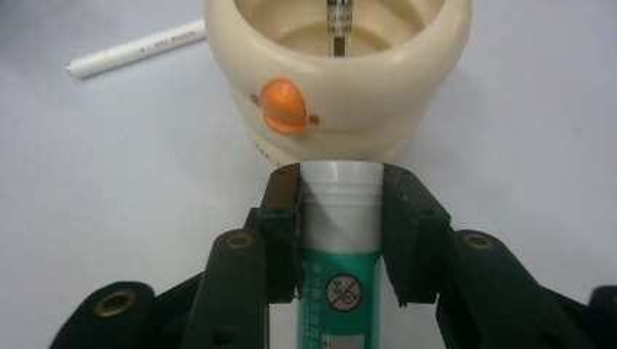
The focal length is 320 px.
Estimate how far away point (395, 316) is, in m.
0.163
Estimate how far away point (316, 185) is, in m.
0.091
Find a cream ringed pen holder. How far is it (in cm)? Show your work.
Location: (336, 108)
Edges: (229, 82), (441, 82)
Apparent size = 441 - 229 = 212 px
Physical size ≈ 7.6 cm
Distance from the camera = focal length * physical size / apparent size = 320 * 7.6 / 212 = 11.5 cm
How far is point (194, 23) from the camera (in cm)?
22.0
